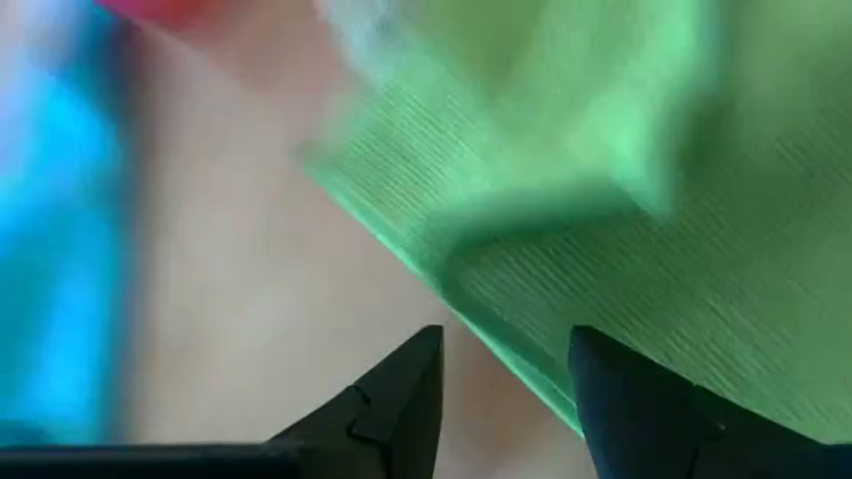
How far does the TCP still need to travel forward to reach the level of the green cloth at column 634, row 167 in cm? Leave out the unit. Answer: 3.2
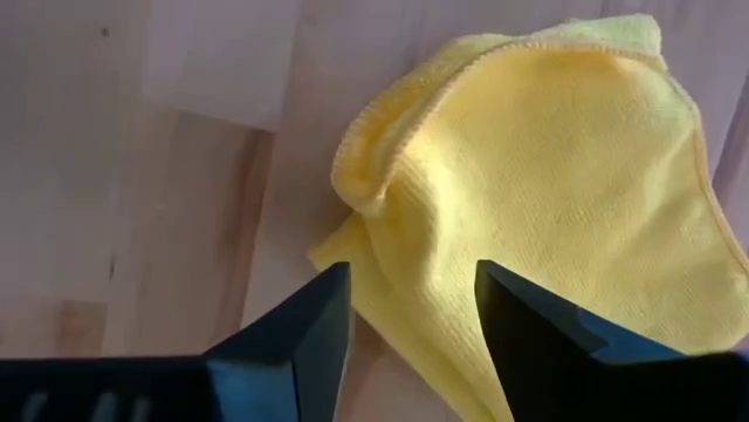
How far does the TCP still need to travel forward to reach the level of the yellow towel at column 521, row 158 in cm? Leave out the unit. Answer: 6.3
